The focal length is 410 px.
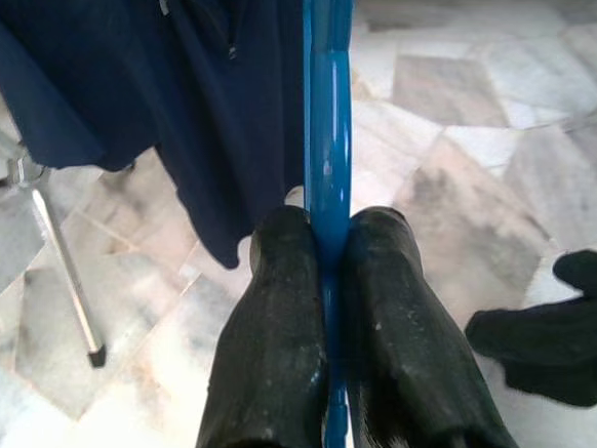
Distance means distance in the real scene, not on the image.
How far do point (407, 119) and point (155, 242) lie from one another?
25.41 inches

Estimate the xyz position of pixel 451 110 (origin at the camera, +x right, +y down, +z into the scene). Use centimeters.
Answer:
(37.6, -28.0, 99.4)

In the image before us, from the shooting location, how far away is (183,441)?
0.650 m

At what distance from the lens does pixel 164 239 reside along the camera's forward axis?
0.827 metres

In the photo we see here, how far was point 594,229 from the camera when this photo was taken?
83.0 centimetres

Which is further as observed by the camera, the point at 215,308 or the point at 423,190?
the point at 423,190

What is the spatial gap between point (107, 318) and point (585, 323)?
73.1 cm

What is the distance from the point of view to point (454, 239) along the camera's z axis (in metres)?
0.823

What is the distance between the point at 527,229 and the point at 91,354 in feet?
2.831

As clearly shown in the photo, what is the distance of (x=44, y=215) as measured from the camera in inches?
23.97

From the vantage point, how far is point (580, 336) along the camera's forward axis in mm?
386

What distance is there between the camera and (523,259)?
2.623 feet

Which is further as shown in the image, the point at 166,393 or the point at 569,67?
the point at 569,67

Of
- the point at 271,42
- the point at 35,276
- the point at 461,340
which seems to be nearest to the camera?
the point at 461,340

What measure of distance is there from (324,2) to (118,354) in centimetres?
77.6

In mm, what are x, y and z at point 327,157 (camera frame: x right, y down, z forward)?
(6, -13, 77)

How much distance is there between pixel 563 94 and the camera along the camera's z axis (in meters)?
1.007

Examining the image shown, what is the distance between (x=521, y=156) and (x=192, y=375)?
83.3 centimetres

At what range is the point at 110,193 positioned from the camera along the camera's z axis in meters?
0.878

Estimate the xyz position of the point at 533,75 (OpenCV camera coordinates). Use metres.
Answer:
(0.610, -0.386, 1.046)

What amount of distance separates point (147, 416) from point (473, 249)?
668 millimetres

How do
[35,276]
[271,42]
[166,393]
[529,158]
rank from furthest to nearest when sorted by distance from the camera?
[529,158]
[35,276]
[166,393]
[271,42]

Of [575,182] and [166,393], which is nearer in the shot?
[166,393]
